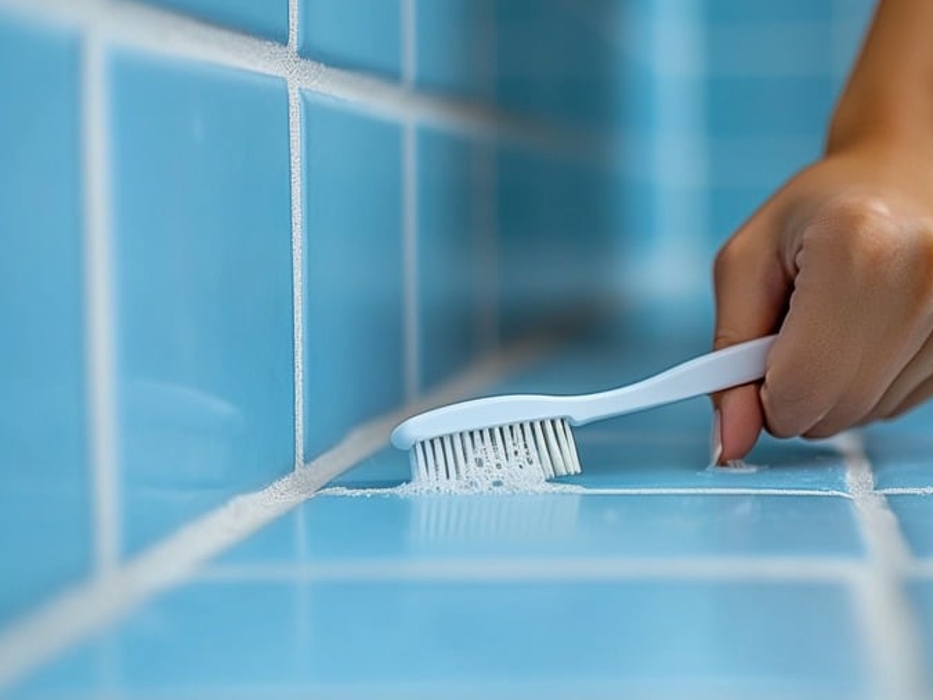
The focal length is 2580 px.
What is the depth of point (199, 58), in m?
0.78
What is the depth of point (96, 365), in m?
0.70
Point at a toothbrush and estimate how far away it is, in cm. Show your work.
Pixel: (550, 422)
Opposite edges: (412, 461), (766, 360)
Apparent size = sqrt((766 - 412)**2 + (461 - 360)**2) = 368 px
Real size ~ 12.5 cm
Distance = focal length * real size / apparent size = 2580 * 12.5 / 368 = 87.6 cm
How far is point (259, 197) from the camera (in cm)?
83.1
